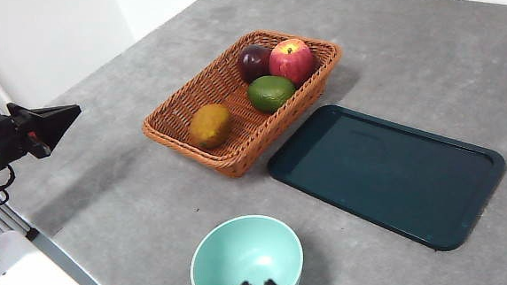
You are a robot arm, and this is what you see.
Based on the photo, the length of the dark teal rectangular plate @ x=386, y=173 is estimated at 0.27 m.
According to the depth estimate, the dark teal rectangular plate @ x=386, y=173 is 0.51 m from the camera.
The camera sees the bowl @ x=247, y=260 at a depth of 0.47 m.
